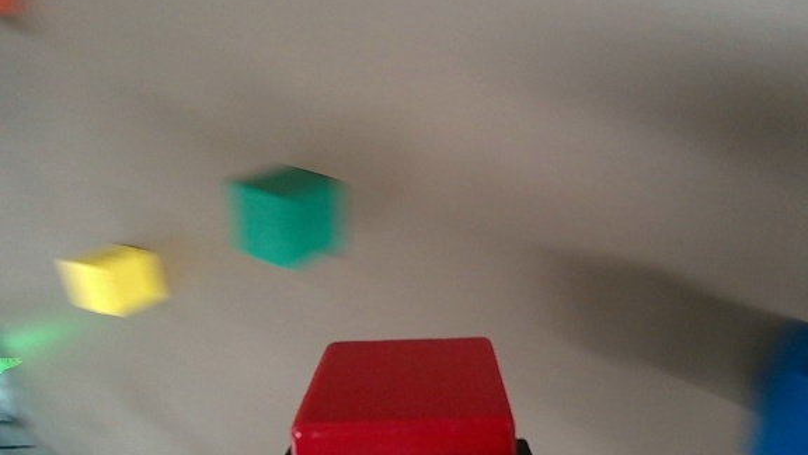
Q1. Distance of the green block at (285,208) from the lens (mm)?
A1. The camera sees the green block at (285,208) at a depth of 328 mm.

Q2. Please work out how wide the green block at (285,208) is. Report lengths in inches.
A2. To fit around the green block at (285,208), the fingers should spread 2.6 in.

